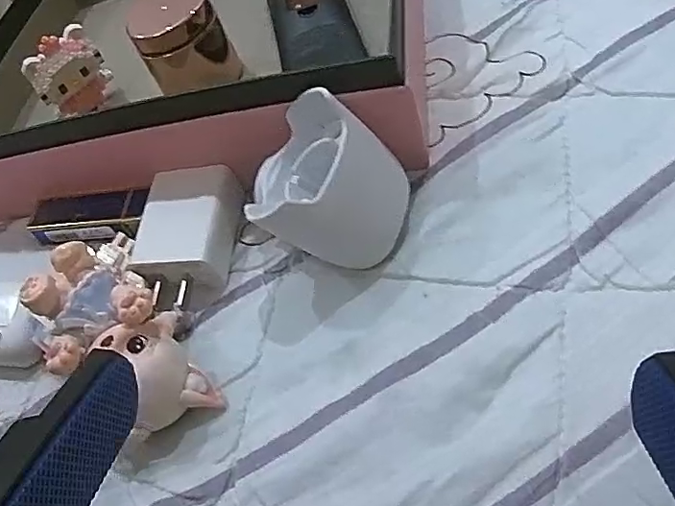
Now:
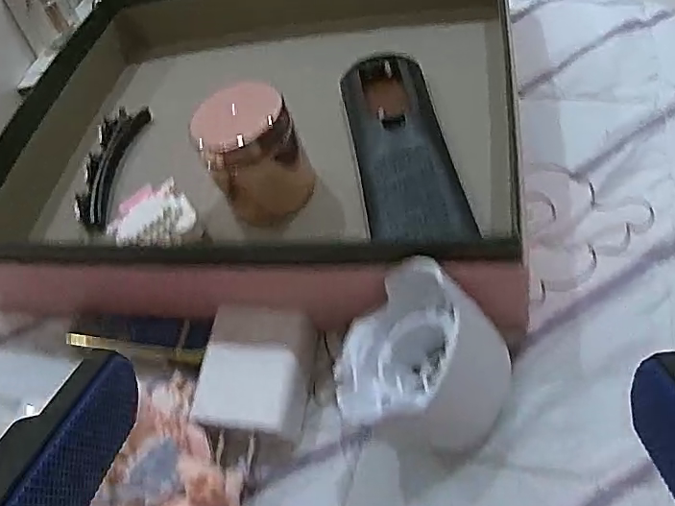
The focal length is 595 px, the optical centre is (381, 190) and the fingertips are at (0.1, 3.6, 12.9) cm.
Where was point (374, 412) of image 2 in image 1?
[273, 209]
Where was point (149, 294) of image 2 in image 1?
[94, 169]
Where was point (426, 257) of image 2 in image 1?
[320, 87]
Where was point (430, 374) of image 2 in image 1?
[324, 179]
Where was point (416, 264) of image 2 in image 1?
[309, 92]
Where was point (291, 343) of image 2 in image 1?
[215, 191]
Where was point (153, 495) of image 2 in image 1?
[90, 322]
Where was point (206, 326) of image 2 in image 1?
[145, 193]
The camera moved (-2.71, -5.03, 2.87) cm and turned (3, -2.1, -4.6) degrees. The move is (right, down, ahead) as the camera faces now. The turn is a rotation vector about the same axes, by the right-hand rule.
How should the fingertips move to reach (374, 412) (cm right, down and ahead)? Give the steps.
In image 1: (273, 209)
Lens distortion: small
Without the rotation = (273, 209) rotated by (-3, 2.1, 4.6) degrees = (293, 232)
Parallax in y = 232 - 412 = -180 px
Pixels from centre = 232 - 190 = 42 px
Depth = (focal length · move down - pixels from centre · move ahead) / parallax = (595 · (-5.03) - 42 · 2.87) / (-180) = (-2992.85 - 120.54) / (-180) = -3113.39 / (-180) = 17.3 cm
Right of the camera ≈ -0.2 cm
Down from the camera ≈ 6.8 cm
From the fingertips = (right, down, depth) - fingertips = (-0.2, 6.8, 17.3) - (0.1, 3.6, 12.9) = (-0.3, 3.2, 4.4) cm
Would the fingertips close on that exact spot? no
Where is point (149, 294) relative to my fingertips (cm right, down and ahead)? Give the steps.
In image 1: (94, 169)
Lens distortion: too large to triangulate
Estimated depth ≈ 23.2 cm
Right of the camera ≈ -9.7 cm
Down from the camera ≈ 4.3 cm
From the fingertips = (right, down, depth) - fingertips = (-9.7, 4.3, 23.2) - (0.1, 3.6, 12.9) = (-9.8, 0.7, 10.3) cm
Would the fingertips close on that exact spot? no
